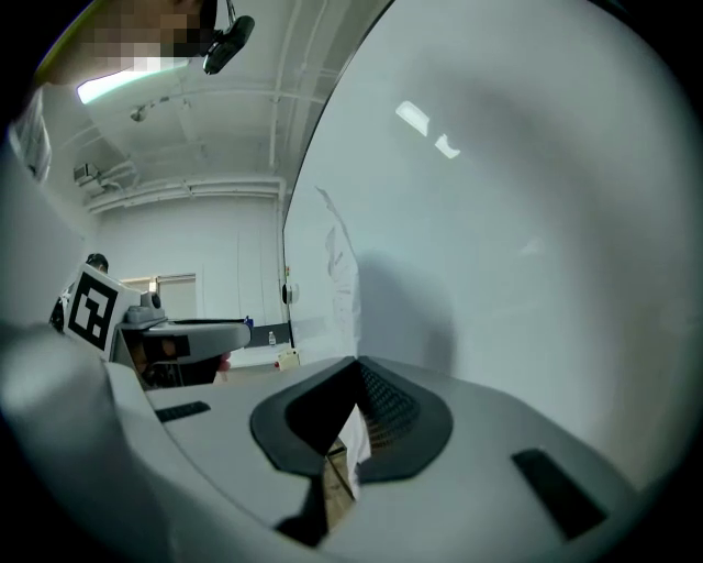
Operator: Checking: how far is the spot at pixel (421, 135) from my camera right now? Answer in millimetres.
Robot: 113 mm
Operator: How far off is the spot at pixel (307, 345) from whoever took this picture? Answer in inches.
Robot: 22.6 in
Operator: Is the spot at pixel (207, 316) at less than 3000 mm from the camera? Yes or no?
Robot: yes
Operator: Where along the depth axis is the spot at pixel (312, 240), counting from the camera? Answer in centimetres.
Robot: 40.0 cm
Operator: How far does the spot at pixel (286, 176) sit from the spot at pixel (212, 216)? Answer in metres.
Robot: 1.189 m
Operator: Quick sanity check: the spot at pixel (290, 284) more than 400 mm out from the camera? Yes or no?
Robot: yes
